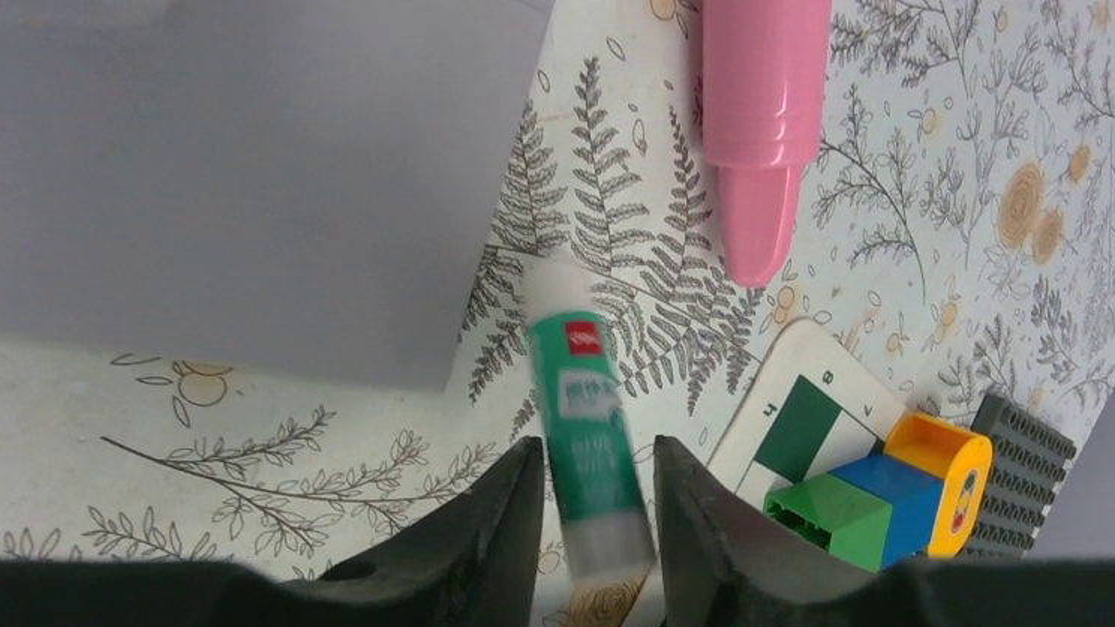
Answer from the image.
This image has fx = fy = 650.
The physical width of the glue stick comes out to 17mm.
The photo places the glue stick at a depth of 125mm.
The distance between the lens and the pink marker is 158mm.
